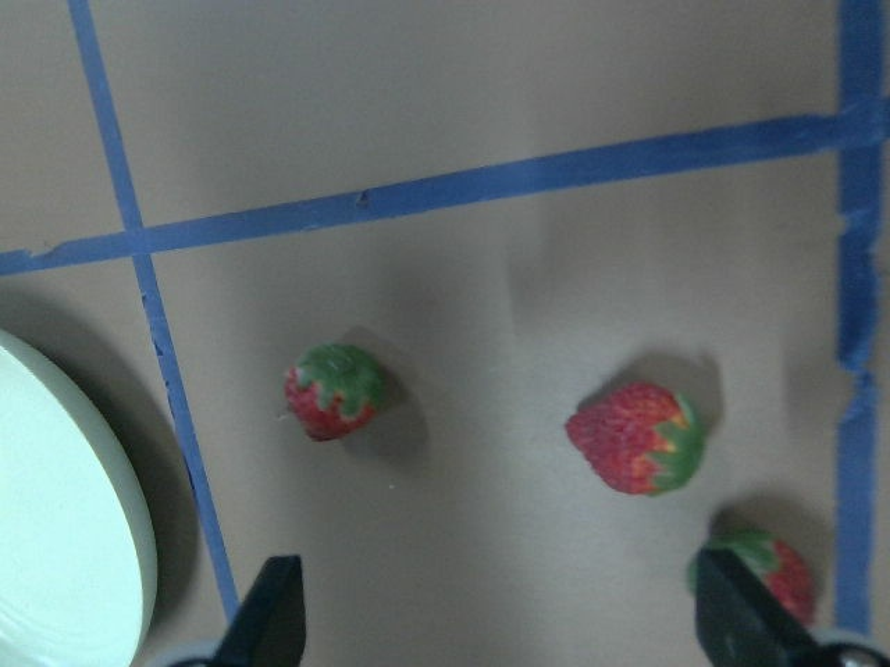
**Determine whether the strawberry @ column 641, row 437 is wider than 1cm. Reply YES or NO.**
YES.

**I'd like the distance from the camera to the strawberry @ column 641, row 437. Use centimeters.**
16.8cm.

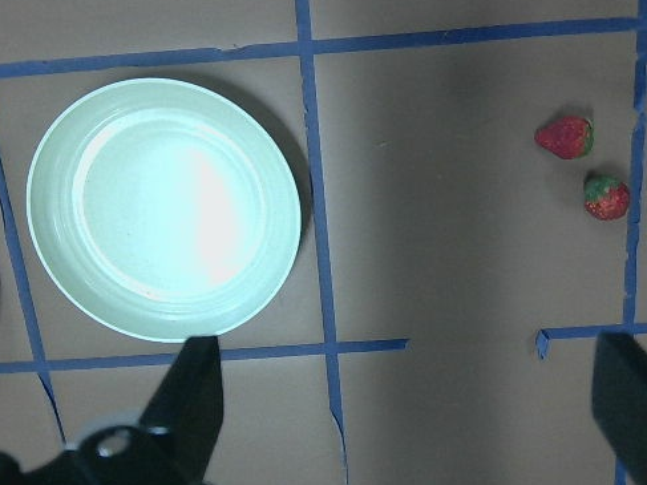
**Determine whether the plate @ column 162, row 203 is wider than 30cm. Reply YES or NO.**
NO.

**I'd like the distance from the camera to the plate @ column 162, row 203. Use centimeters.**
46.3cm.

